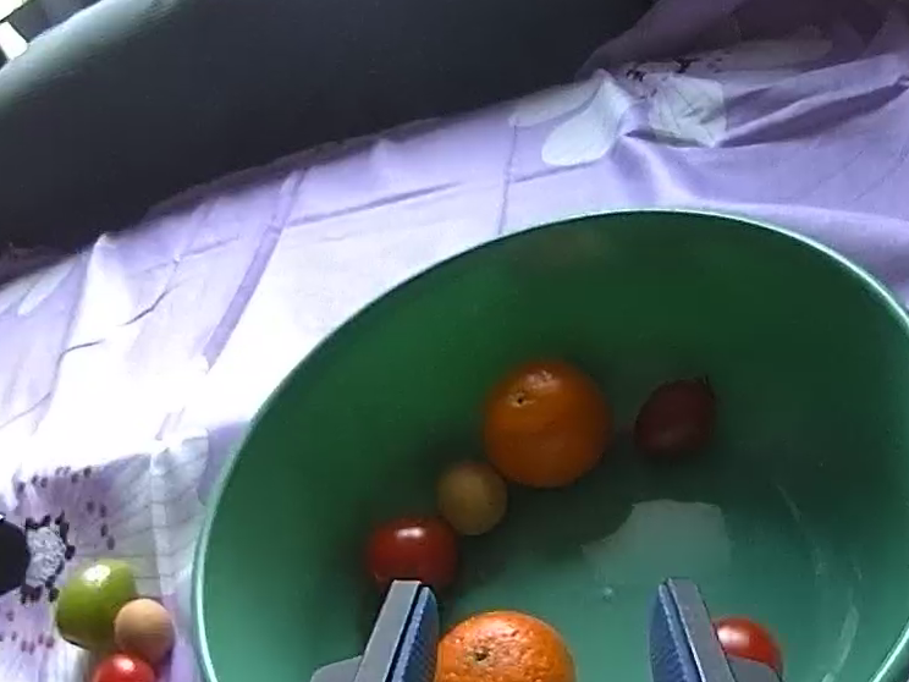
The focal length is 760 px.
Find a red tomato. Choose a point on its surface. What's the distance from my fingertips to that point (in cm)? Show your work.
Where the fingertips would meet: at (556, 615), depth: about 12.9 cm
Red tomato: at (414, 546), depth: about 23.8 cm
Ahead = object depth - fingertip depth = 23.8 - 12.9 = 10.9 cm
Right of the fingertips: about -4.5 cm
Down from the fingertips: about 0.8 cm
Distance = sqrt(ahead^2 + right^2 + down^2) = sqrt(10.9^2 + (-4.5)^2 + 0.8^2) = 11.8 cm
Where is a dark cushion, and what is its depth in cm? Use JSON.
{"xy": [367, 5], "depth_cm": 51.8}
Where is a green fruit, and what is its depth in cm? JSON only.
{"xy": [102, 590], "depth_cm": 26.8}
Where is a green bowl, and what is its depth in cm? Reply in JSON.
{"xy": [821, 518], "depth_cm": 21.7}
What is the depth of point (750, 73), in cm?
42.8
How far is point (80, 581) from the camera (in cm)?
26.8
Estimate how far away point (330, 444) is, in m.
0.243
